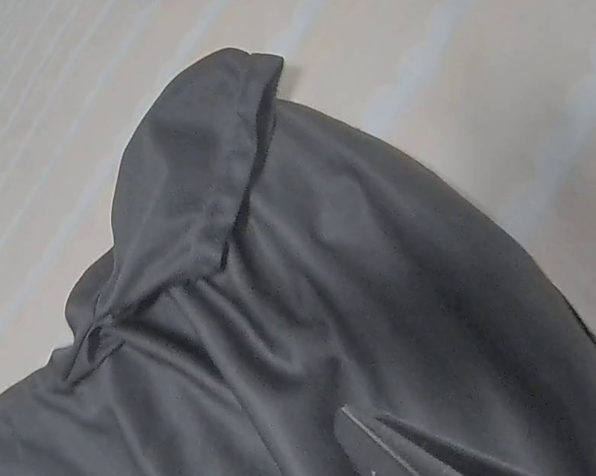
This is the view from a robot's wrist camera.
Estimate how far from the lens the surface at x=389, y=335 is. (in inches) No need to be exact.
6 in
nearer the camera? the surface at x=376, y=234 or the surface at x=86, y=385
the surface at x=376, y=234
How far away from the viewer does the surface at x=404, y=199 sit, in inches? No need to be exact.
7 in
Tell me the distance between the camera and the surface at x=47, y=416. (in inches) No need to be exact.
9 in
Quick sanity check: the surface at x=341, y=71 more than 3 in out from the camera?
yes
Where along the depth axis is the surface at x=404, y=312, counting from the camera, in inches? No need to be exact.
6 in
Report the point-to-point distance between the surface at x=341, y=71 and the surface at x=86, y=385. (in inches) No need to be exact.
10 in
